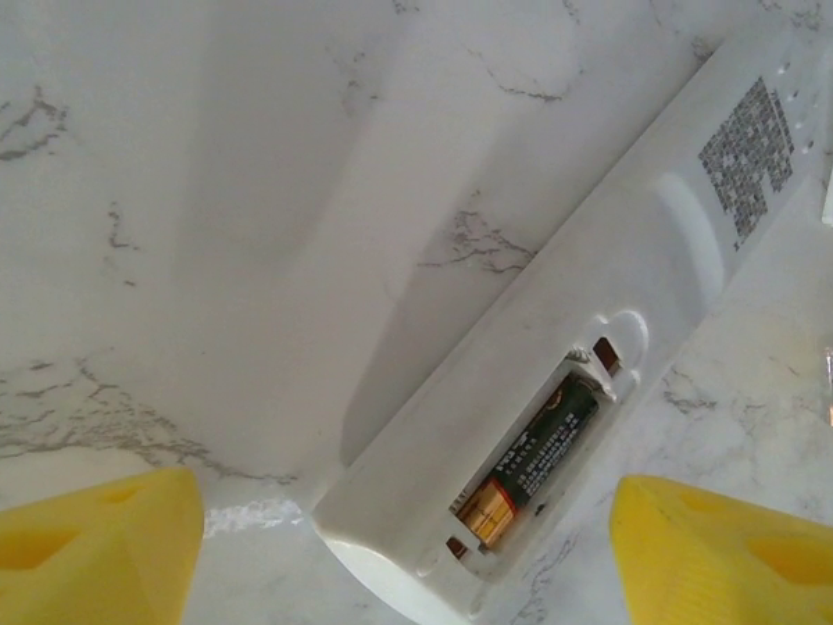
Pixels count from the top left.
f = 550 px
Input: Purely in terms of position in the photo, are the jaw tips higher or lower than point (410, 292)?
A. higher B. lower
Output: B.
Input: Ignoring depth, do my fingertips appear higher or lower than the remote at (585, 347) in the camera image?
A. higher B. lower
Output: B.
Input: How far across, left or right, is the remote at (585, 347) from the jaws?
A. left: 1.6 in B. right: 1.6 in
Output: B.
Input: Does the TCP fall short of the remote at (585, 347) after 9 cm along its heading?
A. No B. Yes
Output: A.
